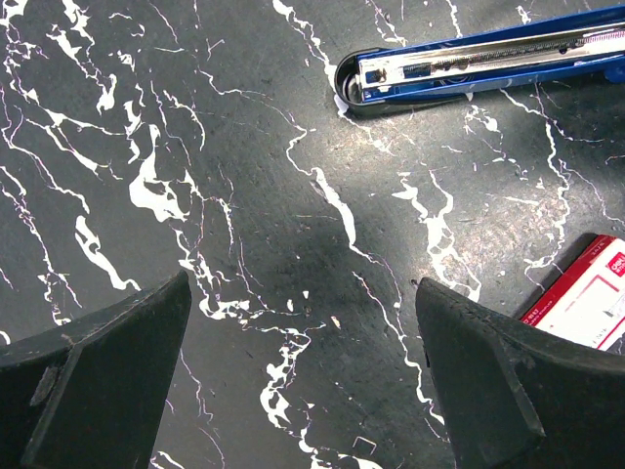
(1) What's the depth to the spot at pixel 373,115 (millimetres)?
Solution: Maybe 210 millimetres.
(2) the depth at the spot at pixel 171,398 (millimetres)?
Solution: It's about 245 millimetres away.
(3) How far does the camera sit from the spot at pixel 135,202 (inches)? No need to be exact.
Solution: The camera is 9 inches from the spot at pixel 135,202.
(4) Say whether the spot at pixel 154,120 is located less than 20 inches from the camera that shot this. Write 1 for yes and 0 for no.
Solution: 1
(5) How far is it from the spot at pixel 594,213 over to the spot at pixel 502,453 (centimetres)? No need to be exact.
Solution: Around 18 centimetres.
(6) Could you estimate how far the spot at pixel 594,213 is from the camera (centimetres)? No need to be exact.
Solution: Estimated at 20 centimetres.
